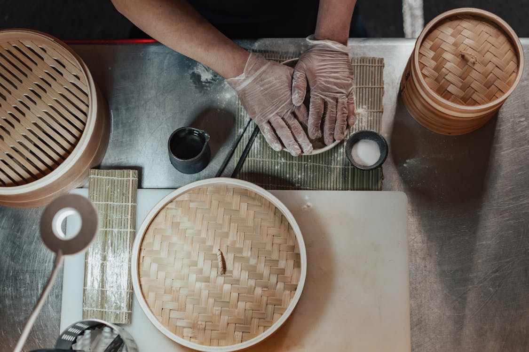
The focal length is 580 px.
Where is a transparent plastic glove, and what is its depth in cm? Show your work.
Pixel: (326, 88)
Endpoints: (320, 41), (332, 142)
Apparent size = √((332 - 320)² + (142 - 41)²) = 102 px
Physical size ≈ 16.4 cm
Depth = focal length · physical size / apparent size = 580 · 16.4 / 102 = 93.3 cm
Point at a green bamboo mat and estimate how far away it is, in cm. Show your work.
Pixel: (111, 247)
Endpoints: (106, 321), (115, 170)
Apparent size = √((115 - 106)² + (321 - 170)²) = 151 px
Physical size ≈ 23.7 cm
Depth = focal length · physical size / apparent size = 580 · 23.7 / 151 = 91.0 cm
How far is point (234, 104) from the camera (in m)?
0.972
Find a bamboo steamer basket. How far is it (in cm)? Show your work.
Pixel: (461, 71)
Endpoints: (422, 124), (500, 18)
Apparent size = √((500 - 422)² + (124 - 18)²) = 132 px
Physical size ≈ 19.3 cm
Depth = focal length · physical size / apparent size = 580 · 19.3 / 132 = 84.8 cm
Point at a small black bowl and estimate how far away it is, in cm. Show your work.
Pixel: (189, 149)
Endpoints: (185, 127), (193, 173)
Apparent size = √((193 - 185)² + (173 - 127)²) = 47 px
Physical size ≈ 7.4 cm
Depth = focal length · physical size / apparent size = 580 · 7.4 / 47 = 91.3 cm
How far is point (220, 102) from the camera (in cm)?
97.5
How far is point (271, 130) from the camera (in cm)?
92.1
